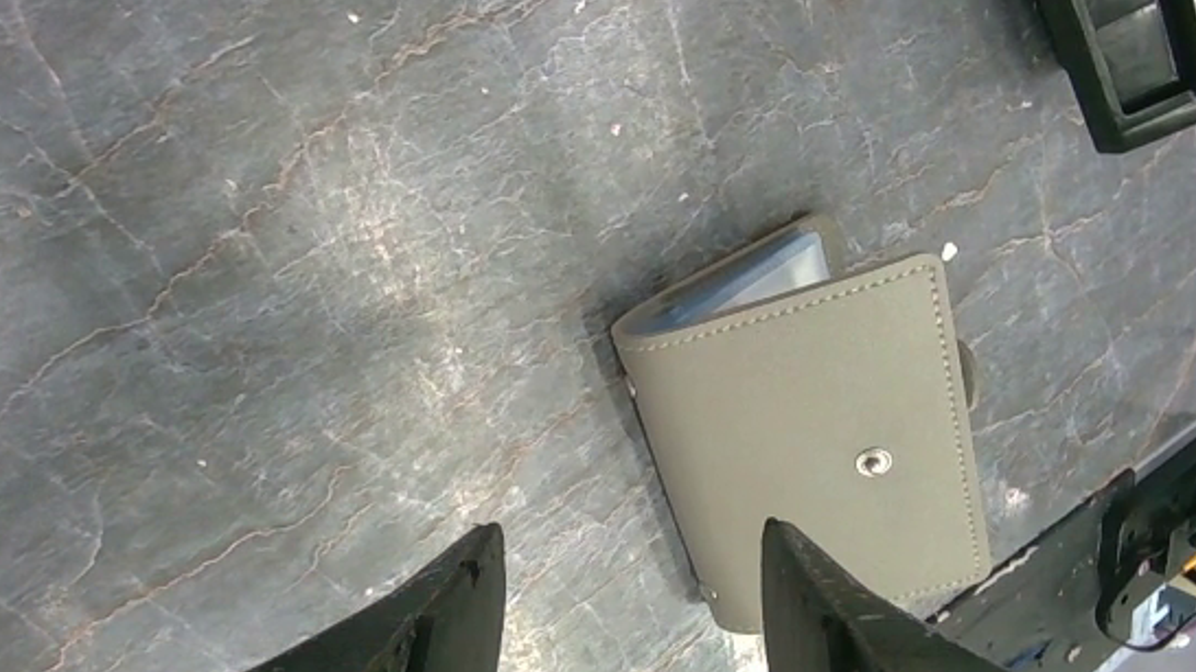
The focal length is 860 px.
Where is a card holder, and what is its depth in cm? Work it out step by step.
Position in the image: (807, 406)
Endpoints: (652, 450), (962, 393)
Size in the image = √((962 - 652)² + (450 - 393)²) = 315 px
True size ≈ 7.8 cm
Depth = focal length · true size / size in the image = 860 · 7.8 / 315 = 21.3 cm
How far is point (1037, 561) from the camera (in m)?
0.385
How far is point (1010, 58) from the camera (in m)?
0.272
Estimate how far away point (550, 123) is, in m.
0.192
